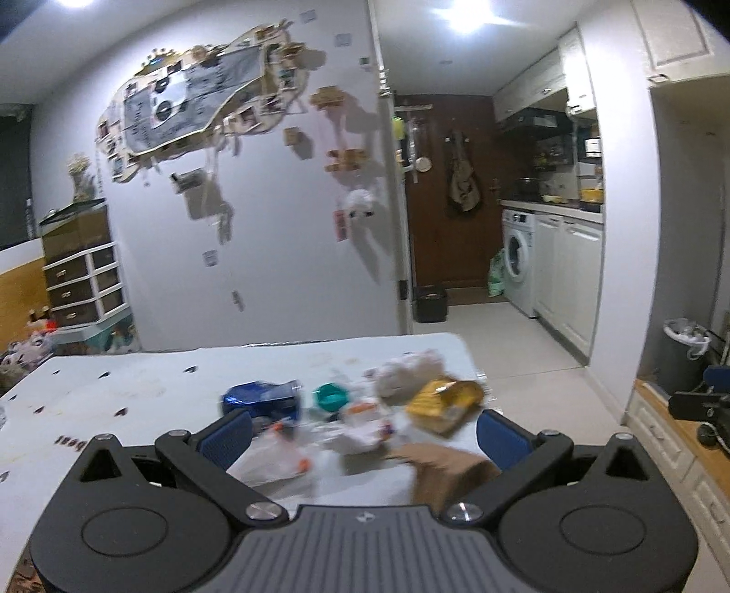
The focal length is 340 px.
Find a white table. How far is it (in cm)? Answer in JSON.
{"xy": [114, 378], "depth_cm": 59.5}
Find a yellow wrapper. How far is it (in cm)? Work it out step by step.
Location: (445, 402)
Edges: (428, 382), (463, 424)
Span in the image = sqrt((463 - 428)^2 + (424 - 382)^2) = 55 px
True span: about 6.9 cm
Depth = focal length * true span / span in the image = 340 * 6.9 / 55 = 42.7 cm
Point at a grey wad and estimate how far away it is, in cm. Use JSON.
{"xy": [405, 372], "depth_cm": 45.3}
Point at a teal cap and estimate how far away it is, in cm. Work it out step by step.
Location: (330, 397)
Edges: (318, 408), (342, 387)
Span in the image = sqrt((342 - 318)^2 + (408 - 387)^2) = 32 px
True span: about 4.4 cm
Depth = focal length * true span / span in the image = 340 * 4.4 / 32 = 46.8 cm
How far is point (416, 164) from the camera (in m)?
2.80
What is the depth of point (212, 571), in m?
0.04
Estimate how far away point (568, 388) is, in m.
1.59
